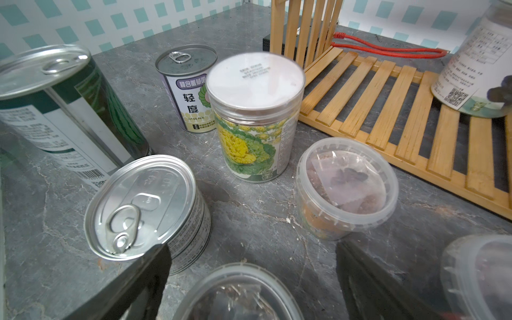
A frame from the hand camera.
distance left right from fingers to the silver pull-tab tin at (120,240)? Left by 87 millimetres.
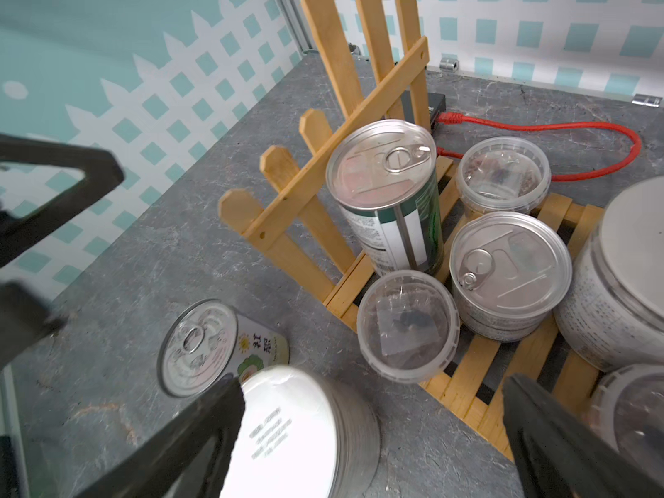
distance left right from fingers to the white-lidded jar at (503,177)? Right by 106 millimetres.
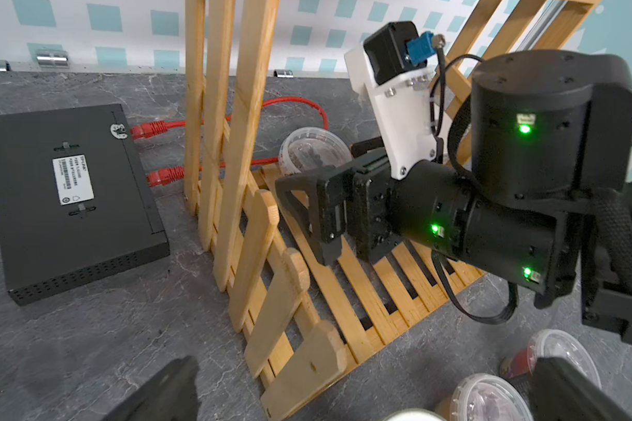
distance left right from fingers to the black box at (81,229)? Left by 216 millimetres.
